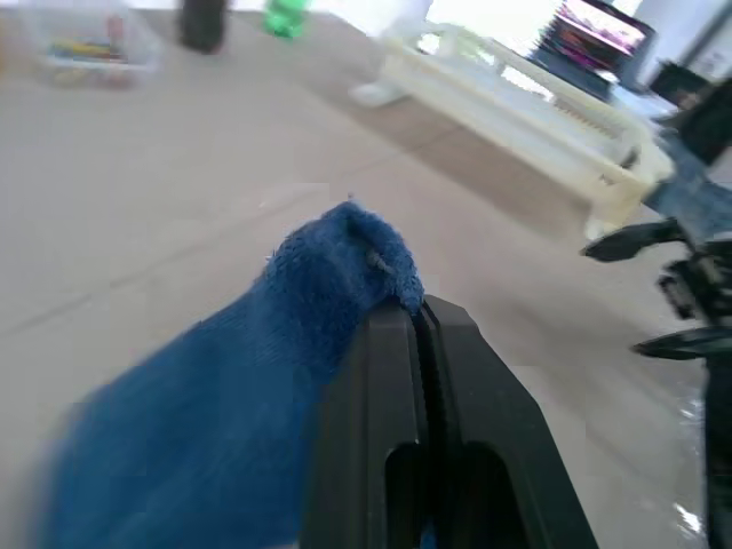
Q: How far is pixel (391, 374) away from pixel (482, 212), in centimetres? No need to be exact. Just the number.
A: 43
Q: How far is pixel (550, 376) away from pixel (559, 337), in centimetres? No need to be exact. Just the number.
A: 5
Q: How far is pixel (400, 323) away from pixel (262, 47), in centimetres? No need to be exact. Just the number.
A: 60
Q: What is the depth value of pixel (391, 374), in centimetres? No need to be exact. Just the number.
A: 7
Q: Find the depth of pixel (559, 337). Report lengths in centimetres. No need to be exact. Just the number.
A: 36
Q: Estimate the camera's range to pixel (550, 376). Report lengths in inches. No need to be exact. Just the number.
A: 13
